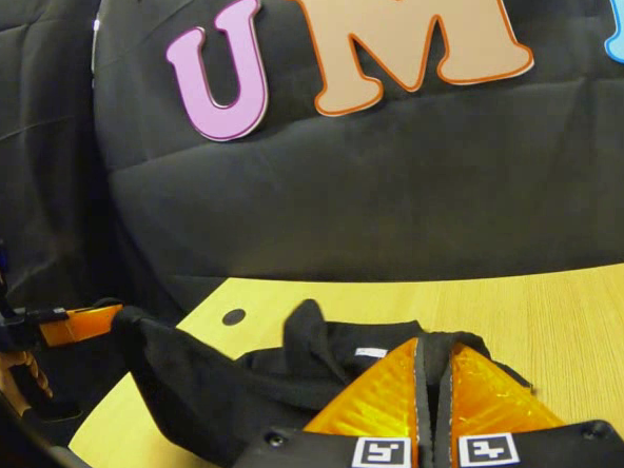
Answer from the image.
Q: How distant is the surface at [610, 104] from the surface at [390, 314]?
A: 509 millimetres
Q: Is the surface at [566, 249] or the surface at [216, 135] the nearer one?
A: the surface at [566, 249]
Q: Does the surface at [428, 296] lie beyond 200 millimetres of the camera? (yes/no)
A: yes
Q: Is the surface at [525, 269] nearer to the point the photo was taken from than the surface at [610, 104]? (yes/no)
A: no
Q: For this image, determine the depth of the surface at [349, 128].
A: 548 millimetres
